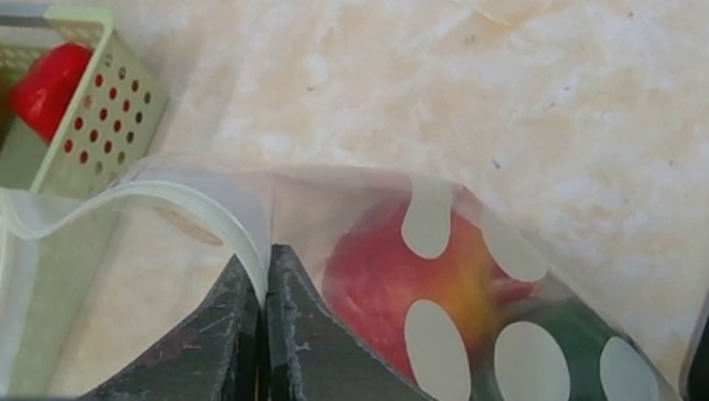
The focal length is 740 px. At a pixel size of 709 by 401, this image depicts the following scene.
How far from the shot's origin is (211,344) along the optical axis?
3.68 inches

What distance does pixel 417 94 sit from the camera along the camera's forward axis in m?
0.434

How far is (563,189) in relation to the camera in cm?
38.4

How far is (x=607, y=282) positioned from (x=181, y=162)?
261 mm

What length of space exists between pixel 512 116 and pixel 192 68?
0.733ft

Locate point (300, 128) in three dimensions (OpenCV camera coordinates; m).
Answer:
(-0.035, -0.045, 0.453)

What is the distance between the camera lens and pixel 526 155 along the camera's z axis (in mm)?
397

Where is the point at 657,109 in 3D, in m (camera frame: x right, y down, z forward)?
(0.152, -0.047, 0.384)

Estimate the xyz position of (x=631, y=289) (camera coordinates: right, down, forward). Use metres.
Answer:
(0.127, 0.041, 0.354)

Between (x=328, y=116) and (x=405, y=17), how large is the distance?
0.079 m

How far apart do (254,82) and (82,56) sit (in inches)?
4.46

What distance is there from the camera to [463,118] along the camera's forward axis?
0.418 metres

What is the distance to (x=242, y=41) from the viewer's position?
19.55 inches

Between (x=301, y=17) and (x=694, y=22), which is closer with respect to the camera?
(x=694, y=22)

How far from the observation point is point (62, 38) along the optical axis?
1.533ft

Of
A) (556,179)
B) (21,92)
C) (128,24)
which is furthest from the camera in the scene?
(128,24)

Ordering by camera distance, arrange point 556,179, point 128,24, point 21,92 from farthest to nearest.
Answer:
point 128,24
point 21,92
point 556,179

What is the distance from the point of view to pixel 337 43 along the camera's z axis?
1.538 feet

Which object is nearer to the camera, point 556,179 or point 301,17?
point 556,179

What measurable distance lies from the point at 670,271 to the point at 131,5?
41.7 centimetres

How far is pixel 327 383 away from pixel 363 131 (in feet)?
1.177

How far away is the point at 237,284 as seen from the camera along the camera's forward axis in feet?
0.391

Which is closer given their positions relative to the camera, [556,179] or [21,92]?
[556,179]
